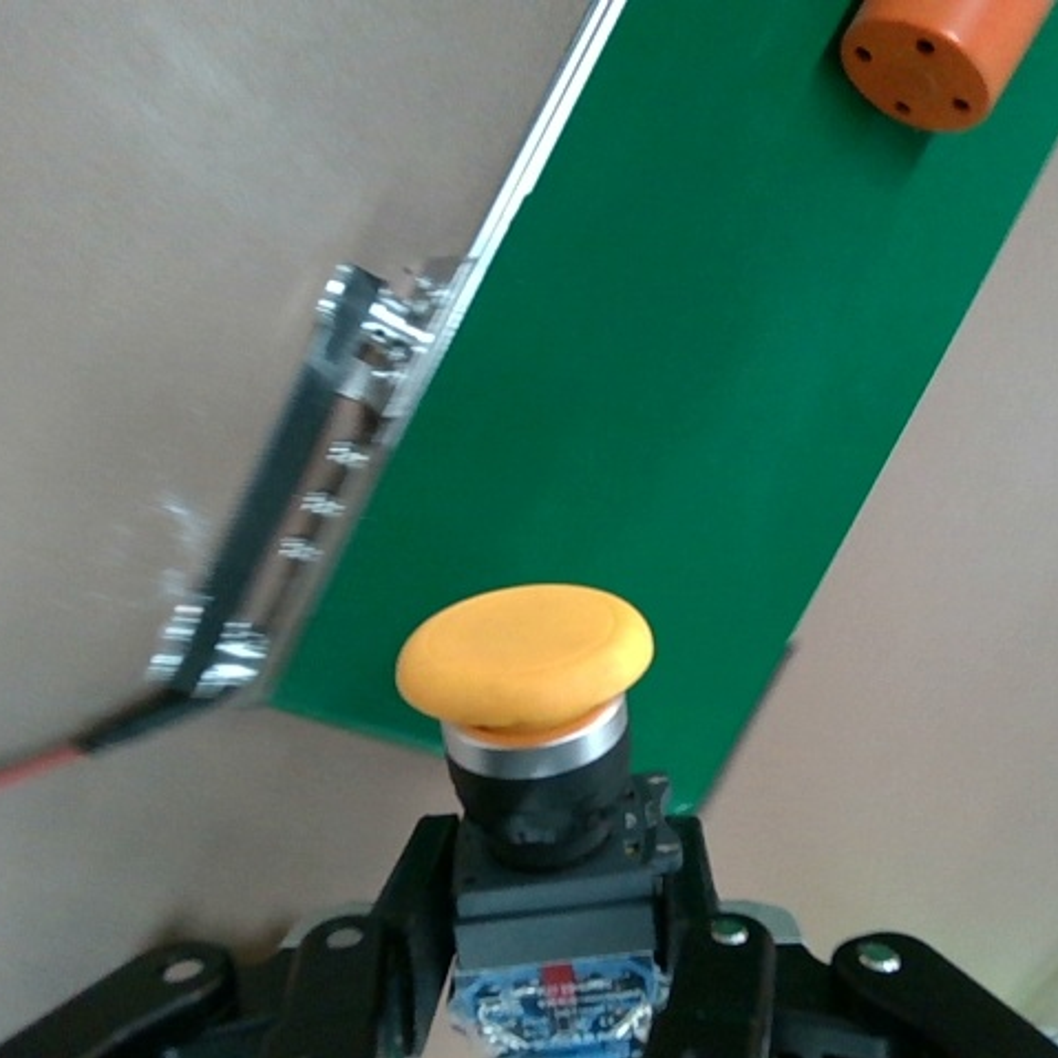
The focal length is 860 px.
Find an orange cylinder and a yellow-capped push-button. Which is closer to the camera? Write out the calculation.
Orange cylinder: at (933, 65), depth: about 22.0 cm
Yellow-capped push-button: at (515, 663), depth: about 12.4 cm
Depths: 12.4 < 22.0
Answer: yellow-capped push-button
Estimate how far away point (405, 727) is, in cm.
24.9
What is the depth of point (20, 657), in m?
0.264
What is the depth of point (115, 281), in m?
0.248
